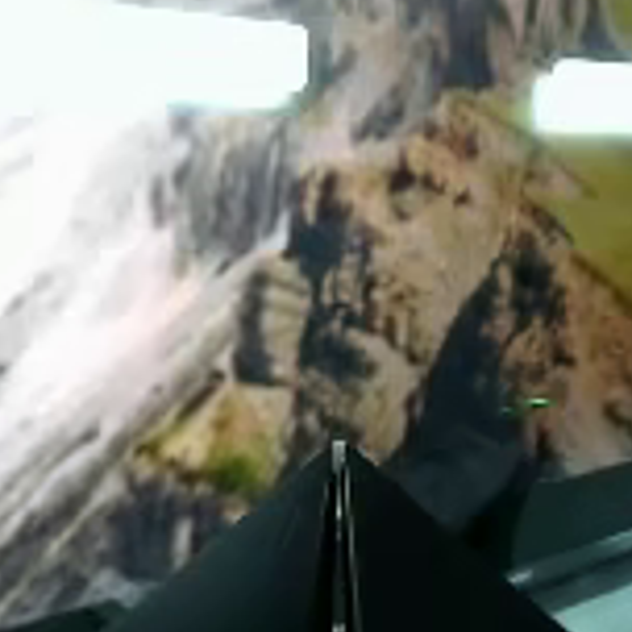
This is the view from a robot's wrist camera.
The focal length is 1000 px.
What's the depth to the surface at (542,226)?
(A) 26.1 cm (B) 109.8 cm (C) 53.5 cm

(C)

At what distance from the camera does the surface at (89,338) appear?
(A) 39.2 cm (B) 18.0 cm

(A)

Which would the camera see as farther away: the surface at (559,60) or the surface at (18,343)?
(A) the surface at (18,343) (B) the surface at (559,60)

(B)

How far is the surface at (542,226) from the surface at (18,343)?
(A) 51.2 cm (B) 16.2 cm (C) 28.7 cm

(C)

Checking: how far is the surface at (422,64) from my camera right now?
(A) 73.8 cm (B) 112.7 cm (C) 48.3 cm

(C)

